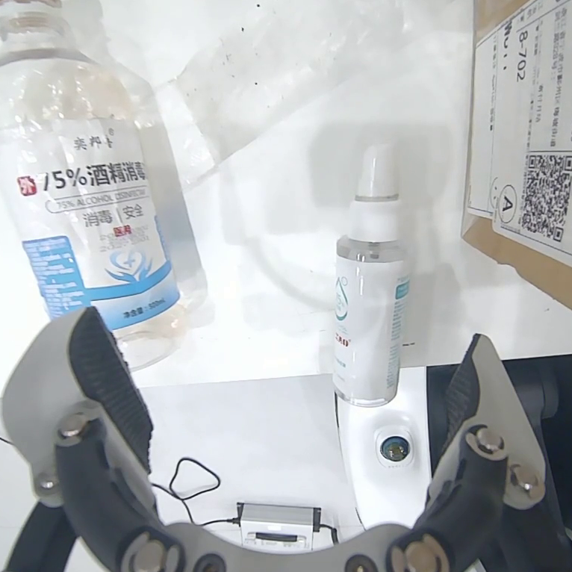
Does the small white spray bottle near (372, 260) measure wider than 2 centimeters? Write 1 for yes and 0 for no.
1
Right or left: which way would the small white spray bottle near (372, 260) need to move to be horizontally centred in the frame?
left
